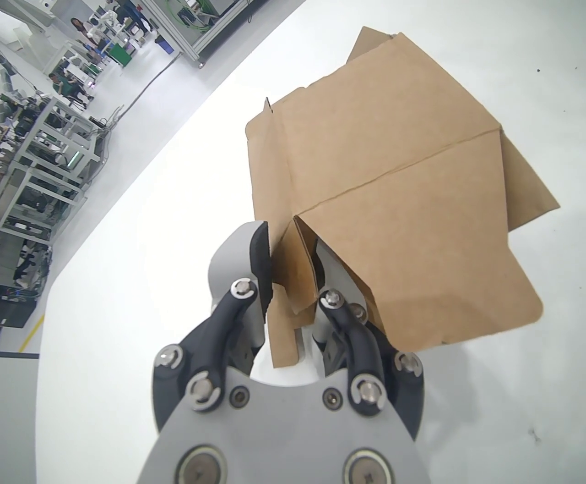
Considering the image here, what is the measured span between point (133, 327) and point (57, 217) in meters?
4.49

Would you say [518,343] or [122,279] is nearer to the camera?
[518,343]

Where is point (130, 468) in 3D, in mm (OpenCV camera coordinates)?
(-132, 190, 165)

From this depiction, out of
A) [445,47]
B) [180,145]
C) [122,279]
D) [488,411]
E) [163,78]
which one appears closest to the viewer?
[488,411]

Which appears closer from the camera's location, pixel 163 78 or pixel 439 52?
pixel 439 52

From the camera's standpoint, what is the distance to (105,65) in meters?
6.27

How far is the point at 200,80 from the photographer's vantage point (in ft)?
6.96

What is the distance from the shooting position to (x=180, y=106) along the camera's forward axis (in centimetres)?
215.0

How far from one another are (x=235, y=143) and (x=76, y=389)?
0.36 m

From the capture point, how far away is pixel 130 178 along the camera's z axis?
2192 mm

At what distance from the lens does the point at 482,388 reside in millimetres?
90

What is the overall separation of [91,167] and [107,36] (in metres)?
4.74

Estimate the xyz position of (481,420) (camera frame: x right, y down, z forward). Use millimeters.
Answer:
(86, 77, 85)

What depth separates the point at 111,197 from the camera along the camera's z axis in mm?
2288

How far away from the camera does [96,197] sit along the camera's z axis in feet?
8.36

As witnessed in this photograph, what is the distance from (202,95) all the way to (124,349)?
2.38 metres

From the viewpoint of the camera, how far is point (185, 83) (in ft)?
7.62
